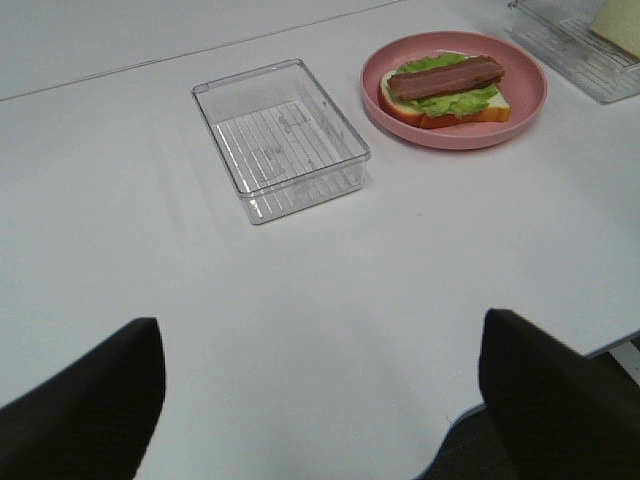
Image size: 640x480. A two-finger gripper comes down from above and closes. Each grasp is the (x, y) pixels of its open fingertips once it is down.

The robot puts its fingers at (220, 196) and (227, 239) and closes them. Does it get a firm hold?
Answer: No

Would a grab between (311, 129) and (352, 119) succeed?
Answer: Yes

